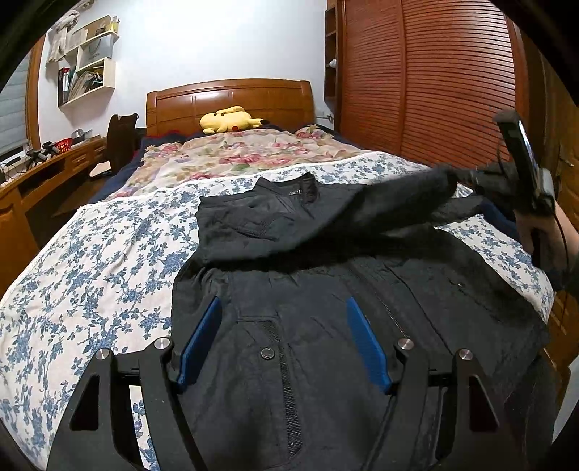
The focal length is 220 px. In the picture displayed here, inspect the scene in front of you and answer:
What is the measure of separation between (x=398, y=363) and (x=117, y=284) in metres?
0.377

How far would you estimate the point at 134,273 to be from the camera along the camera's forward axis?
12.11 inches

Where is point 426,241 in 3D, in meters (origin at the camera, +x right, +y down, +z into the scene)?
(0.268, -0.007, 0.357)

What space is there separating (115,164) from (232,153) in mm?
684

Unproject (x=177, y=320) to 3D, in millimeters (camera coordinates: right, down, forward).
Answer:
(-125, 88, 235)

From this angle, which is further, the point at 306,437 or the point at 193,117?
the point at 193,117

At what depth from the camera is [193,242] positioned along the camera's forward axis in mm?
388

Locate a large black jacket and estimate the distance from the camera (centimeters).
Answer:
[308,297], 26.8 centimeters

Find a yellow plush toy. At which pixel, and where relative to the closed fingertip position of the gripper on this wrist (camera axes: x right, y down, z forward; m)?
(228, 120), offset (-0.390, -0.940, 1.280)

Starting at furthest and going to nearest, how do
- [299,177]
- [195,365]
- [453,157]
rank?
[453,157] → [299,177] → [195,365]

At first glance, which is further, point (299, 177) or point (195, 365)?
point (299, 177)

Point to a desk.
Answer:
(47, 167)

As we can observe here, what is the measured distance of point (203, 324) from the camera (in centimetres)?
9.1

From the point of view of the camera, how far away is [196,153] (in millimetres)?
1143

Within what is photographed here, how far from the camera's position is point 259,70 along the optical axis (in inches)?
57.37

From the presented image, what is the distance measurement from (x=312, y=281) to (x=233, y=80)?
1846 mm

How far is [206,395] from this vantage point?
15.4cm

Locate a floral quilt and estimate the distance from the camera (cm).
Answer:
[235, 152], 110.4 cm

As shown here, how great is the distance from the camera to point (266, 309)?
0.825 ft

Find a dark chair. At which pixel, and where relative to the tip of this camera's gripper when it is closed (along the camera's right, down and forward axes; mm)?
(121, 141), offset (-952, -647, 838)

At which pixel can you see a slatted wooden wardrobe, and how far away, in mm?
(427,83), 712 mm

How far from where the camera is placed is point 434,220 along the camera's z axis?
445 millimetres

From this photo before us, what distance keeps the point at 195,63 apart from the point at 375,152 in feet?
5.256
